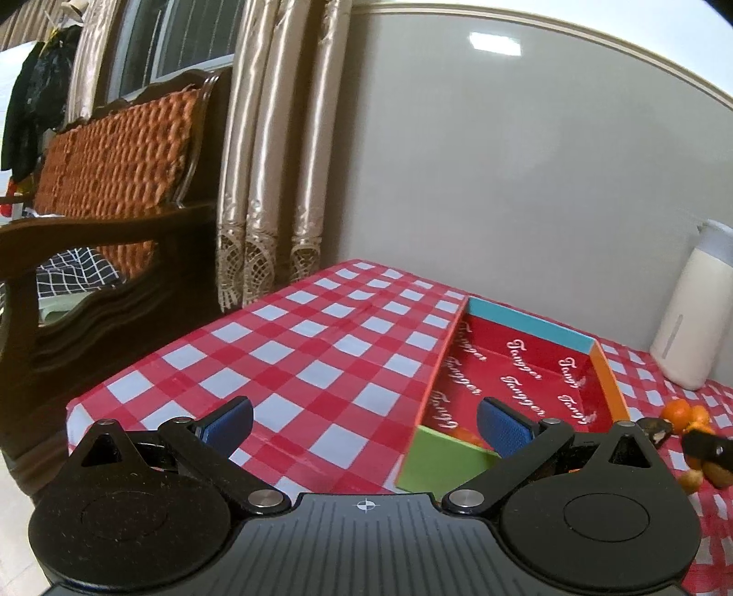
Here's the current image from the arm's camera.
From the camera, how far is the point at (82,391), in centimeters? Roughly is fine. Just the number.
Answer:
47
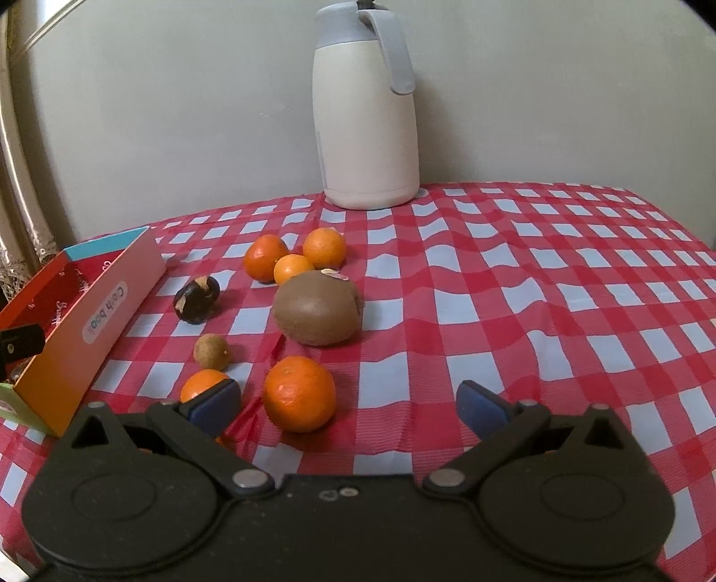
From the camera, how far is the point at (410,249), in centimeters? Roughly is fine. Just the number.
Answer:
31
